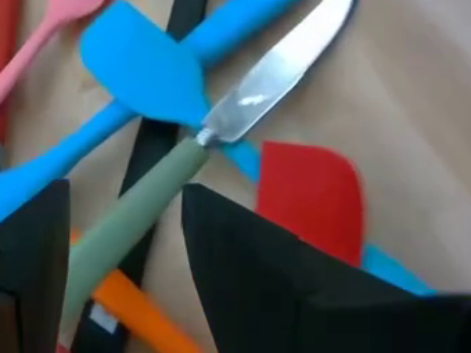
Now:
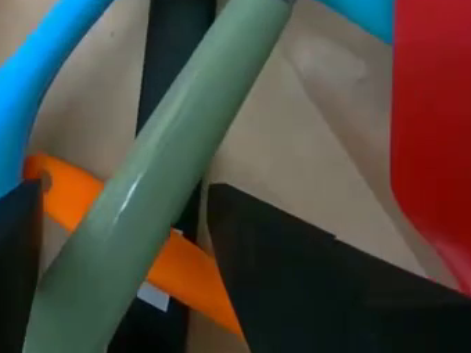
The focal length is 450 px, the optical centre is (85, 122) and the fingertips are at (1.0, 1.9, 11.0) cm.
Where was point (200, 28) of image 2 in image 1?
[160, 155]
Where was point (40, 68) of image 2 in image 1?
[61, 165]
